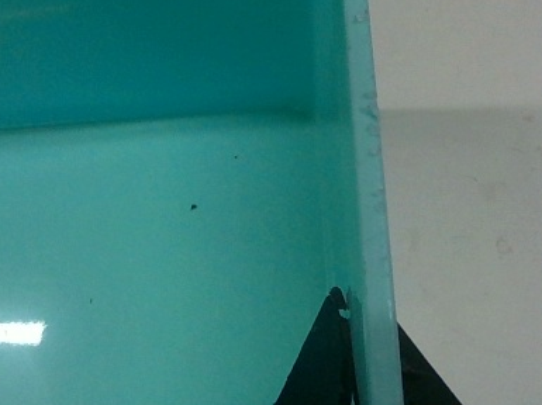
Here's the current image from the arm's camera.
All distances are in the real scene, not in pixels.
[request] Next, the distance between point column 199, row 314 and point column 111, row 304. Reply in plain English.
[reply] A straight line from point column 199, row 314 to point column 111, row 304 would be 28mm long.
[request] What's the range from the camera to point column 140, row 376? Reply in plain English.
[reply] The distance from the camera to point column 140, row 376 is 171mm.
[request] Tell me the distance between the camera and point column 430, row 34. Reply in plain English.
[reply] The camera's distance to point column 430, row 34 comes out to 197mm.
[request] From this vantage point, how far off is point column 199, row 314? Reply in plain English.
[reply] The distance from the camera to point column 199, row 314 is 173mm.
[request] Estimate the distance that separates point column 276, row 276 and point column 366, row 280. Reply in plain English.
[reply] Point column 366, row 280 lies at a distance from point column 276, row 276 of about 96mm.
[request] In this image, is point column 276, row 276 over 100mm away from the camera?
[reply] yes
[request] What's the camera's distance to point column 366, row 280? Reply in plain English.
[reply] The camera's distance to point column 366, row 280 comes out to 75mm.
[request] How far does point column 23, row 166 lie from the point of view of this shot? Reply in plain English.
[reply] The z-distance from the camera to point column 23, row 166 is 192mm.
